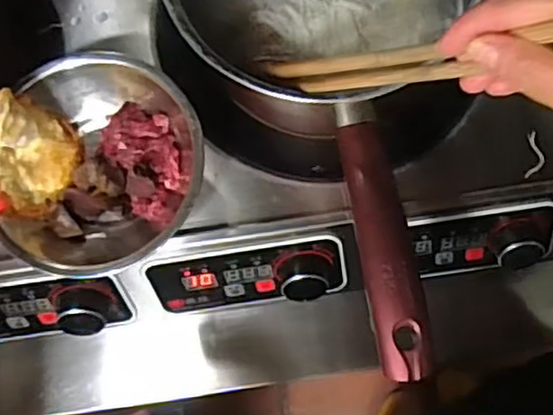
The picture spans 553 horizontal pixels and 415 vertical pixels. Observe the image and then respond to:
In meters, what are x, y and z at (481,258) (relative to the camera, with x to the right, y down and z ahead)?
(0.180, 0.044, 0.577)

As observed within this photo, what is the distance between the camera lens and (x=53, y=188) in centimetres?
56.3

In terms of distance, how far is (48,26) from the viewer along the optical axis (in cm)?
61.9

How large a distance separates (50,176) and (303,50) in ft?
0.73

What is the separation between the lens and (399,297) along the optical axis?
406mm

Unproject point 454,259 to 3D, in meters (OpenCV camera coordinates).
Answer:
(0.156, 0.045, 0.577)

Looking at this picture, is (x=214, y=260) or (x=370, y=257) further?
(x=214, y=260)

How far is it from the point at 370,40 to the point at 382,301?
0.23 meters

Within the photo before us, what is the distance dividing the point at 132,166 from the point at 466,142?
269mm

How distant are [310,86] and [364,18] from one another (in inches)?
4.50

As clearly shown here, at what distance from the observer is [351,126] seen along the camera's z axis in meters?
0.47

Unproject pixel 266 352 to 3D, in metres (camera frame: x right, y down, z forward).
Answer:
(-0.006, 0.140, 0.677)

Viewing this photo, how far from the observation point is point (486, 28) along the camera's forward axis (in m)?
0.28

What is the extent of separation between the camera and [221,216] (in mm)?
771

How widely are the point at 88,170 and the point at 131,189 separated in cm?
3.7

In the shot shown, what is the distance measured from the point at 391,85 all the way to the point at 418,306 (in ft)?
0.49

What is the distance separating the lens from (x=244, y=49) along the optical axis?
539mm

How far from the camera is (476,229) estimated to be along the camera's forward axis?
0.55 metres

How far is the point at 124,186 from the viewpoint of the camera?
1.788ft
